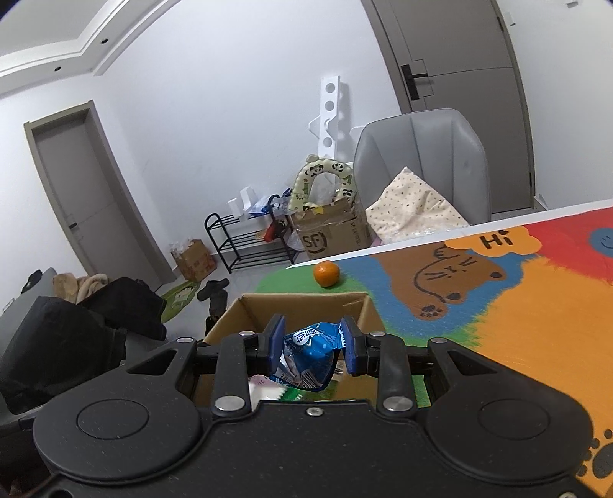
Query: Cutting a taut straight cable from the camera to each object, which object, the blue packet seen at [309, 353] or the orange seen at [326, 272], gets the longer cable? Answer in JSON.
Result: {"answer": "the orange"}
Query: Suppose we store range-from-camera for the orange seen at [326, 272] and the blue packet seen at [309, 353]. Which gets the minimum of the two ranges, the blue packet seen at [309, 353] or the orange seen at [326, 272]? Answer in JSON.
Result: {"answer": "the blue packet"}
